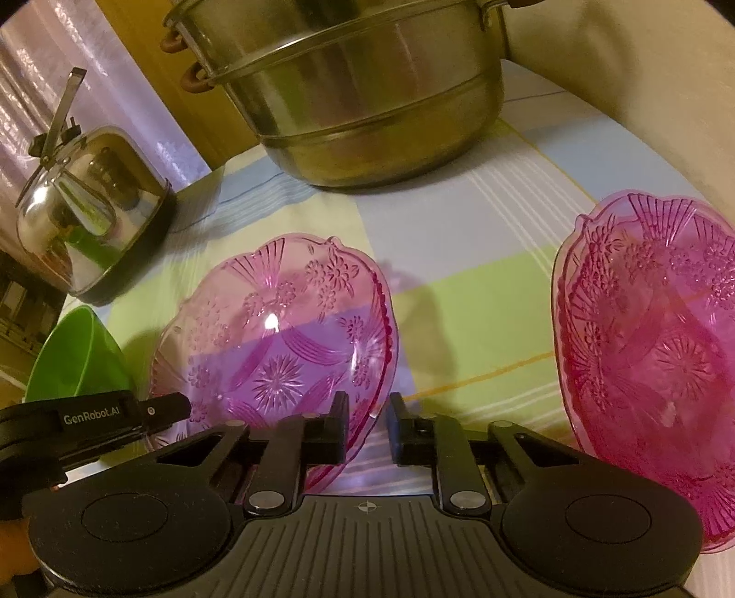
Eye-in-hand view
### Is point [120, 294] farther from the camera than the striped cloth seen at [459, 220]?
yes

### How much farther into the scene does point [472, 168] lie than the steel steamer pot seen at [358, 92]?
~66 millimetres

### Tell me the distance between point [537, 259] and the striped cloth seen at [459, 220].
~68 millimetres

